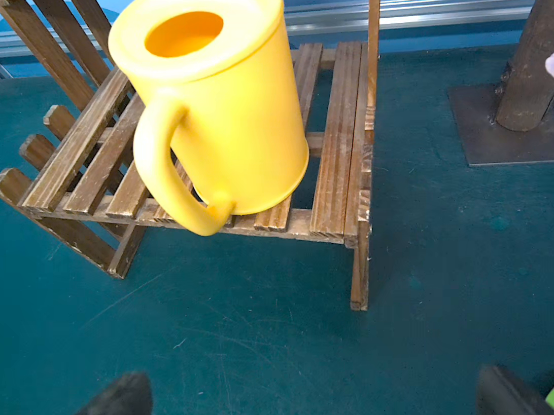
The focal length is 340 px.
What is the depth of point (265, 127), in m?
0.200
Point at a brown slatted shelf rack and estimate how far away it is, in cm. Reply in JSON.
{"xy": [88, 187], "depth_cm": 29.3}
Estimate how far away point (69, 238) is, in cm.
34.7
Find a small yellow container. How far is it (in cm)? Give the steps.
Position in the image: (243, 153)
Opposite edges: (141, 116), (294, 82)
Apparent span = sqrt((294 - 141)^2 + (116 - 82)^2) = 157 px
Physical span: about 8.8 cm
Depth = focal length * physical span / apparent span = 340 * 8.8 / 157 = 19.1 cm
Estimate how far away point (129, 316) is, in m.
0.386
